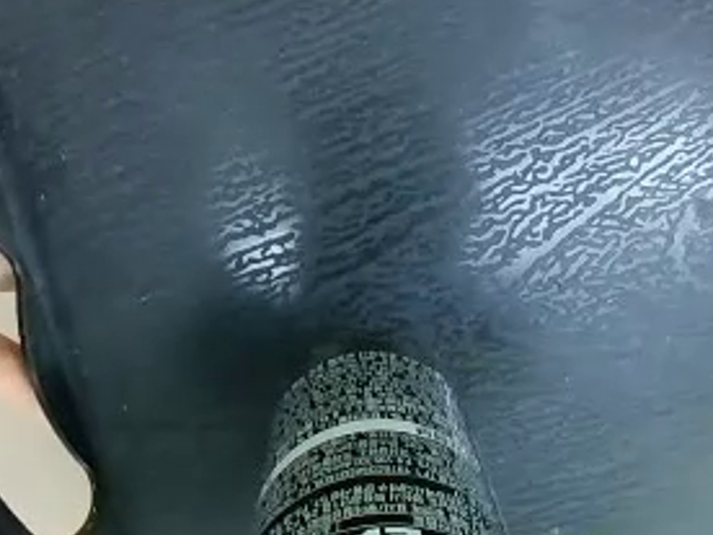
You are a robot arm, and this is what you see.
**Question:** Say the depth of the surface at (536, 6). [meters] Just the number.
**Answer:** 0.236

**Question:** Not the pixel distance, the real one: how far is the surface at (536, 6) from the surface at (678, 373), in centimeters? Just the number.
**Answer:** 11.0

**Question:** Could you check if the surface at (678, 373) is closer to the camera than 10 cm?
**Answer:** no

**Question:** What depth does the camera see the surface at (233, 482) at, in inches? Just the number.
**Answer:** 10.4

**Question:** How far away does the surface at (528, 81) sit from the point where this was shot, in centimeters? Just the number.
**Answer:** 24.0

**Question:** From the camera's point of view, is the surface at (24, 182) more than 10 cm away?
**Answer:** yes

